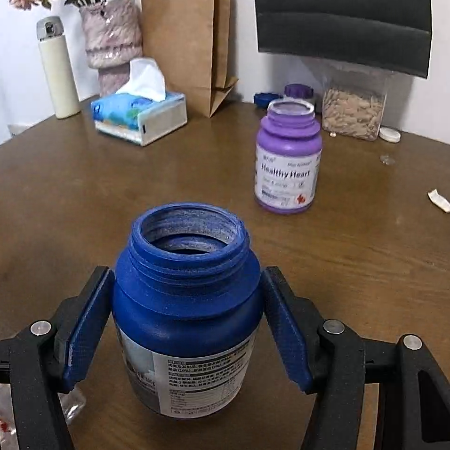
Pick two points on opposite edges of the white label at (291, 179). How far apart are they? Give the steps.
True size ≈ 5.8 cm
Edge pixels: (255, 174), (316, 183)
Size in pixels = √((316 − 255)² + (183 − 174)²) = 62 px
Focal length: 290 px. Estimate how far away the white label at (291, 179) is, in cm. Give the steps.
Distance = focal length × true size ÷ size in pixels = 290 × 5.8 ÷ 62 = 27.1 cm
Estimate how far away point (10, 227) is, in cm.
29.4
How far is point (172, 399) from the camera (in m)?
0.099
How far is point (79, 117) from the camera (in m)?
0.581
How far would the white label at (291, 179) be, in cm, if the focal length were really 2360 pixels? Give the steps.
Distance = focal length × true size ÷ size in pixels = 2360 × 5.8 ÷ 62 = 220.8 cm
